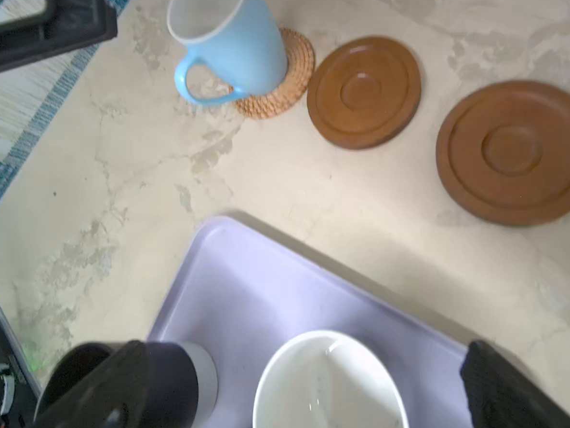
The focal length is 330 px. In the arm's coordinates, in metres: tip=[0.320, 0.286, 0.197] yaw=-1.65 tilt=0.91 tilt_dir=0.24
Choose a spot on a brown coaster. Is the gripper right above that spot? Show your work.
Brown coaster: at (521, 139)
Going straight down, the gripper lands at: (388, 333)
Error right in the image ~ 0.115 m
Error up in the image ~ 0.129 m
Image right, in the arm's axes = (cos(yaw), sin(yaw)) = (cos(-1.65), sin(-1.65)) = (-0.079, -0.997)
Image up, in the arm's axes = (-sin(yaw), cos(yaw)) = (0.997, -0.079)
Move = error right * image right + error up * image up = 0.115 * (-0.079, -0.997) + 0.129 * (0.997, -0.079) = (0.120, -0.125) m
New position = tip + move = (0.320, 0.286) + (0.120, -0.125) = (0.440, 0.161) m
Length of the move = sqrt(0.120**2 + (-0.125)**2) = 0.173 m
Lined up (within 0.02 m)? 0.173 >= 0.02, so no
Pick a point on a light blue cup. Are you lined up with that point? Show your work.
Light blue cup: at (216, 0)
Going straight down, the gripper lands at: (388, 333)
Error right in the image ~ -0.123 m
Error up in the image ~ 0.279 m
Image right, in the arm's axes = (cos(yaw), sin(yaw)) = (cos(-1.65), sin(-1.65)) = (-0.079, -0.997)
Image up, in the arm's axes = (-sin(yaw), cos(yaw)) = (0.997, -0.079)
Move = error right * image right + error up * image up = -0.123 * (-0.079, -0.997) + 0.279 * (0.997, -0.079) = (0.288, 0.101) m
New position = tip + move = (0.320, 0.286) + (0.288, 0.101) = (0.608, 0.387) m
Length of the move = sqrt(0.288**2 + 0.101**2) = 0.305 m
Lined up (within 0.02 m)? 0.305 >= 0.02, so no
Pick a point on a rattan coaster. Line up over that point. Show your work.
Rattan coaster: at (258, 106)
Going straight down, the gripper lands at: (388, 333)
Error right in the image ~ -0.118 m
Error up in the image ~ 0.212 m
Image right, in the arm's axes = (cos(yaw), sin(yaw)) = (cos(-1.65), sin(-1.65)) = (-0.079, -0.997)
Image up, in the arm's axes = (-sin(yaw), cos(yaw)) = (0.997, -0.079)
Move = error right * image right + error up * image up = -0.118 * (-0.079, -0.997) + 0.212 * (0.997, -0.079) = (0.221, 0.101) m
New position = tip + move = (0.320, 0.286) + (0.221, 0.101) = (0.541, 0.387) m
Length of the move = sqrt(0.221**2 + 0.101**2) = 0.243 m
Lined up to begin with (within 0.02 m)? 0.243 >= 0.02, so no
